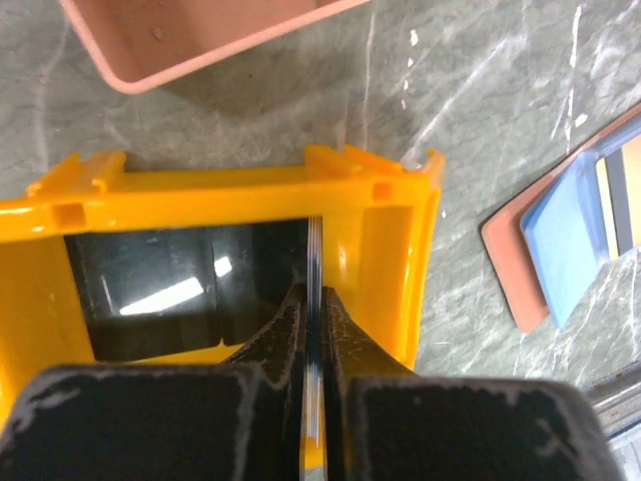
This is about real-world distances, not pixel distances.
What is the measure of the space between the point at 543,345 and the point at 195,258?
28.2 cm

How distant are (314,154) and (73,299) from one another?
0.125 meters

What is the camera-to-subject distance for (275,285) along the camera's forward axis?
210 mm

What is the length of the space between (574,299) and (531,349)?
2.46 inches

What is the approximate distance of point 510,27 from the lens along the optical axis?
7.96 inches

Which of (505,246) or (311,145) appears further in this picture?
(505,246)

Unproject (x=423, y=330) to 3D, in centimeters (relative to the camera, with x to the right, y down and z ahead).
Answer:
(7.0, 5.9, 26.5)

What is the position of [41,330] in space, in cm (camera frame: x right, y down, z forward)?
(-10.0, 3.1, 14.0)

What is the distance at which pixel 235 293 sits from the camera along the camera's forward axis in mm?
203

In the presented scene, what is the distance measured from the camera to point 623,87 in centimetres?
24.1

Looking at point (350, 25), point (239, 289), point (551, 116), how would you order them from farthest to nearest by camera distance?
point (551, 116), point (239, 289), point (350, 25)

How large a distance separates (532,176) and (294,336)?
21.4 centimetres

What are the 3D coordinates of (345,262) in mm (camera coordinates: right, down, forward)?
(13, 10, 200)

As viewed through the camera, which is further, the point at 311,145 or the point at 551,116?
the point at 551,116

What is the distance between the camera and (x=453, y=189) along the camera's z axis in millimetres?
229

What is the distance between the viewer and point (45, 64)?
0.147 m

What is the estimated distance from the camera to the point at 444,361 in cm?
28.4

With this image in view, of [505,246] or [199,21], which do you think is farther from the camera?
[505,246]

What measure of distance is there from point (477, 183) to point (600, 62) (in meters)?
0.101

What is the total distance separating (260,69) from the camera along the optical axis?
0.564ft

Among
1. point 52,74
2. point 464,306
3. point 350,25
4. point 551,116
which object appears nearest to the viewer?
point 52,74

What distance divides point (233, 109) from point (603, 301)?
326 mm

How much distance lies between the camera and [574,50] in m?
0.220
